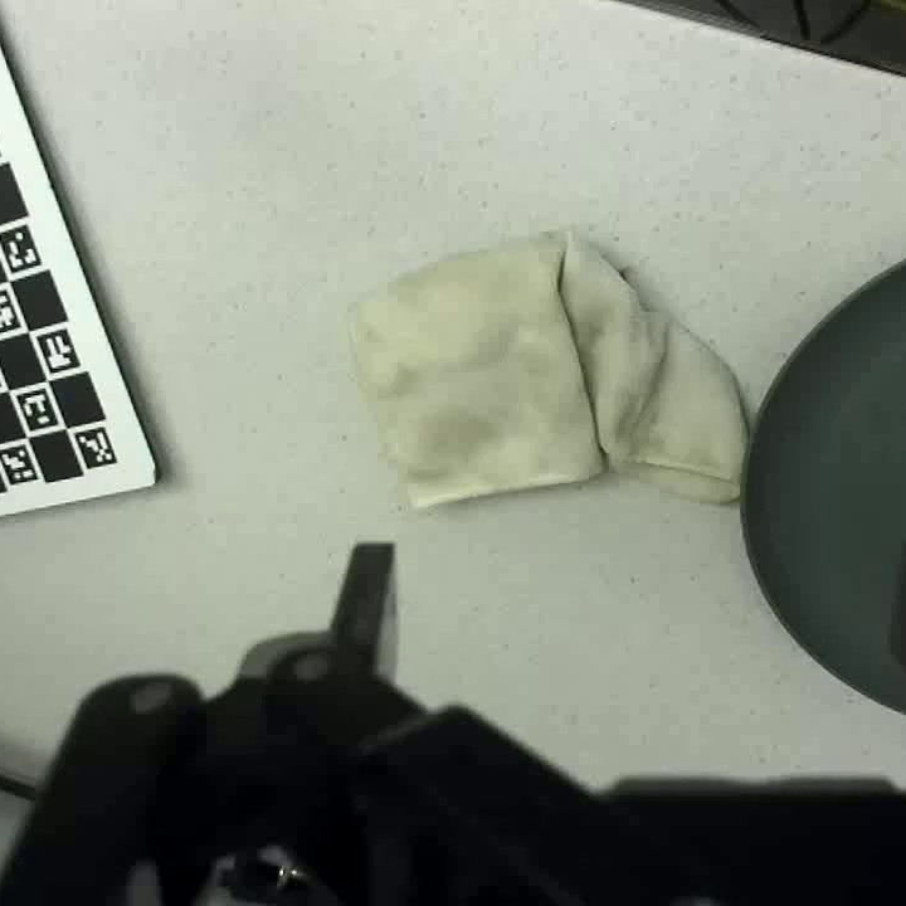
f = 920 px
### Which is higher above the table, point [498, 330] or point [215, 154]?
Point [498, 330].

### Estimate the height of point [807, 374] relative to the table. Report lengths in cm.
About 2.3 cm.

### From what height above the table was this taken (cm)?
About 46.0 cm.

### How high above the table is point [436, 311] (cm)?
About 3.5 cm.

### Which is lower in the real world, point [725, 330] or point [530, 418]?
Point [725, 330].

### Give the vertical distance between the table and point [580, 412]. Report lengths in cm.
About 2.9 cm.

